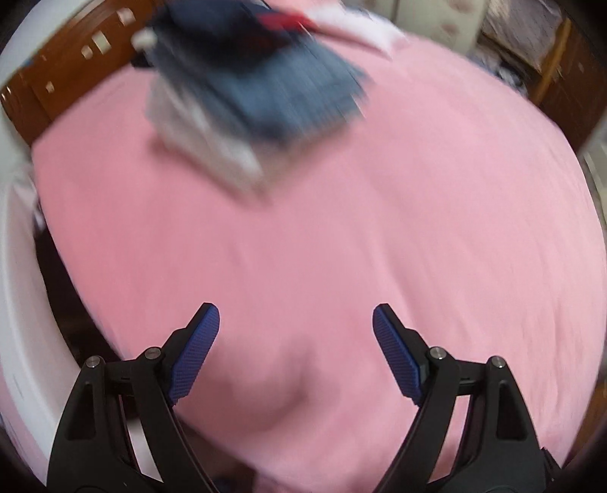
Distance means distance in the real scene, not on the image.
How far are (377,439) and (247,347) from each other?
18.3cm

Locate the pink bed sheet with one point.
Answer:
(379, 227)

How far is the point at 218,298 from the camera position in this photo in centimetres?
24.7

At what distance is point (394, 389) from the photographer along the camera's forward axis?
0.681 ft

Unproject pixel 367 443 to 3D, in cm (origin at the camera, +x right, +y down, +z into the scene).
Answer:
(7.6, 21.7, 18.3)

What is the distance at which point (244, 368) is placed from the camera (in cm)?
21.8

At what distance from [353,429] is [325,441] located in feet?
0.107

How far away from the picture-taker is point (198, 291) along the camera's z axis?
0.816 feet

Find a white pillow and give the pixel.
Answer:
[356,27]

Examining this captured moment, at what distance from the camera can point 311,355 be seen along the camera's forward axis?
225mm

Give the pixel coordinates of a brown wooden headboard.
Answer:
(68, 68)

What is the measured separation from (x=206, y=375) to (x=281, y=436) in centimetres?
10.5

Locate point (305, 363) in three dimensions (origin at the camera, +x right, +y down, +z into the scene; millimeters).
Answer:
(7, 119, 222)

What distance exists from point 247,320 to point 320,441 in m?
0.161

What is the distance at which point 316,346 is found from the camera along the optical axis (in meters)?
0.229

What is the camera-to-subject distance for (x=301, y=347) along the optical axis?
0.228m

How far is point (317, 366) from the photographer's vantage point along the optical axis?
0.221 metres
